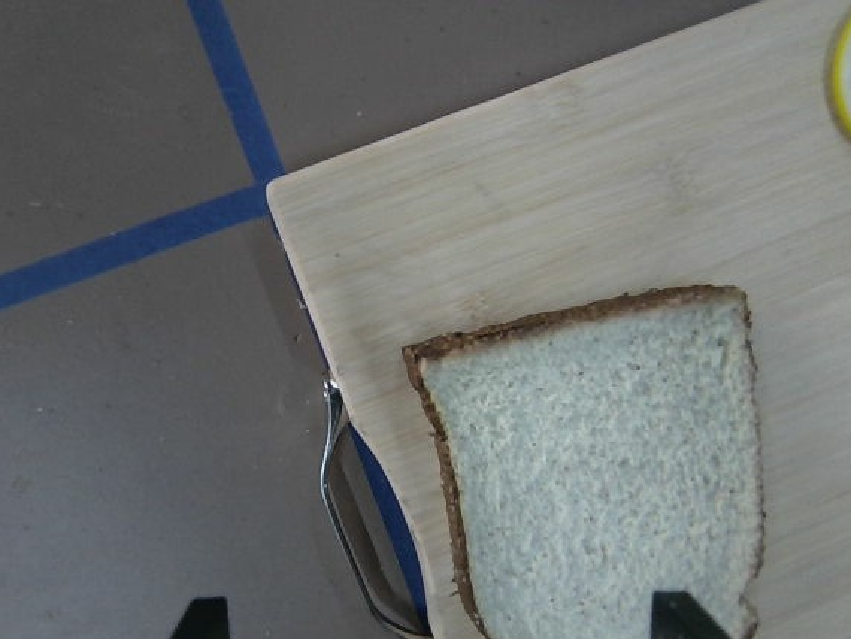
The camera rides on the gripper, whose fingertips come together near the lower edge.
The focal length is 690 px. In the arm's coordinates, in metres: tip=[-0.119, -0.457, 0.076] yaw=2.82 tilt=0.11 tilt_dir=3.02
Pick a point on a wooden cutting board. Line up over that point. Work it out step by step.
Wooden cutting board: pixel (687, 157)
Going straight down, the gripper lands at: (392, 506)
Offset right in the image ≈ 0.095 m
Offset up in the image ≈ 0.114 m
Image right, in the arm's axes = (cos(yaw), sin(yaw)) = (cos(2.82), sin(2.82)) = (-0.949, 0.316)
Image up, in the arm's axes = (-sin(yaw), cos(yaw)) = (-0.316, -0.949)
Move = offset right · image right + offset up · image up = 0.095 · (-0.949, 0.316) + 0.114 · (-0.316, -0.949) = (-0.126, -0.078) m
Target = tip + move = (-0.119, -0.457) + (-0.126, -0.078) = (-0.245, -0.535) m
Length of the move = √((-0.126)² + (-0.078)²) = 0.148 m
Lined up before the move (within 0.02 m)? 0.148 ≥ 0.02, so no
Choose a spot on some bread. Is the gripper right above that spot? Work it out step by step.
Bread: pixel (597, 426)
Going straight down, the gripper lands at: (392, 506)
Offset right in the image ≈ 0.062 m
Offset up in the image ≈ 0.030 m
Image right, in the arm's axes = (cos(yaw), sin(yaw)) = (cos(2.82), sin(2.82)) = (-0.949, 0.316)
Image up, in the arm's axes = (-sin(yaw), cos(yaw)) = (-0.316, -0.949)
Move = offset right · image right + offset up · image up = 0.062 · (-0.949, 0.316) + 0.030 · (-0.316, -0.949) = (-0.068, -0.009) m
Target = tip + move = (-0.119, -0.457) + (-0.068, -0.009) = (-0.187, -0.466) m
Length of the move = √((-0.068)² + (-0.009)²) = 0.069 m
Lined up (within 0.02 m)? 0.069 ≥ 0.02, so no
